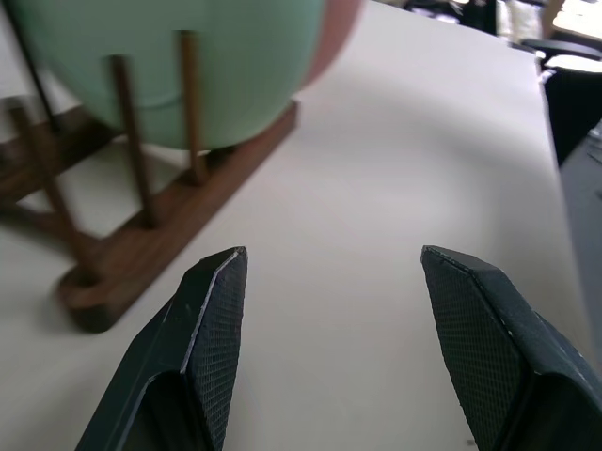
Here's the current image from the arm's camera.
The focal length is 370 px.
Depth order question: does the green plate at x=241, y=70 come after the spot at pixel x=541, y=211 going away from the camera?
no
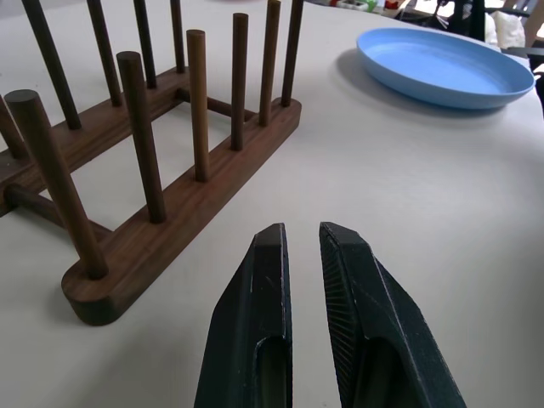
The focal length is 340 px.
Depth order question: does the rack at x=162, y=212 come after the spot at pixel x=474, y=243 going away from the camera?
no
